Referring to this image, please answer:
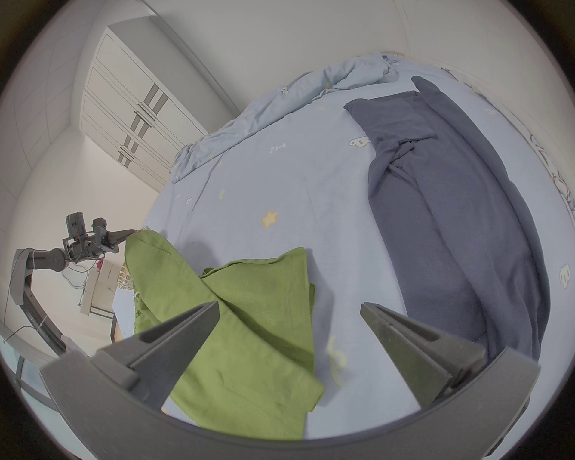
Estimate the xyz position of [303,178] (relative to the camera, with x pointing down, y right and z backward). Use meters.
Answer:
(-0.097, 0.031, -0.286)

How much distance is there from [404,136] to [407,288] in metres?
0.241

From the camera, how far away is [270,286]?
183mm

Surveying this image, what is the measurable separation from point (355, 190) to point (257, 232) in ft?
0.576

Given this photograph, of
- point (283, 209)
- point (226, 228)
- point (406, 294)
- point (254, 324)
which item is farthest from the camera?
point (226, 228)

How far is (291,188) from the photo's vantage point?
0.289 metres

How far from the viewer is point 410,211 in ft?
0.526

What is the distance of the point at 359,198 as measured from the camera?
209 millimetres

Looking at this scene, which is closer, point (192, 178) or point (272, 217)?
point (272, 217)

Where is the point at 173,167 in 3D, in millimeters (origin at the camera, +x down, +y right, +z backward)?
(-465, -847, -952)

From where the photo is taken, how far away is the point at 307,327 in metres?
0.144

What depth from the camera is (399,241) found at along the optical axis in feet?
0.503

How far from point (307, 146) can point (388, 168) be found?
0.658 ft

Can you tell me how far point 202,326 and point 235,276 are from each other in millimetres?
139

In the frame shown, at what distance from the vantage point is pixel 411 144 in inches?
7.50

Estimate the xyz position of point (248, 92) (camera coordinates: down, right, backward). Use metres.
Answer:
(-1.313, -0.375, -1.165)

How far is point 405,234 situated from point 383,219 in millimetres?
33

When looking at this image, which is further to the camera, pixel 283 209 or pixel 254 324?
pixel 283 209

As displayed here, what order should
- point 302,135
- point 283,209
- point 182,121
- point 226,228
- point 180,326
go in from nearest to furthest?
1. point 180,326
2. point 283,209
3. point 226,228
4. point 302,135
5. point 182,121

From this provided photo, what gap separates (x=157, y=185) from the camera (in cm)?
175.8

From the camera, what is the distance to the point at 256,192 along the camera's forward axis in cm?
33.7

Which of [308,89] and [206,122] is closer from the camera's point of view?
[308,89]

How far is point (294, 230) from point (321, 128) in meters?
0.300
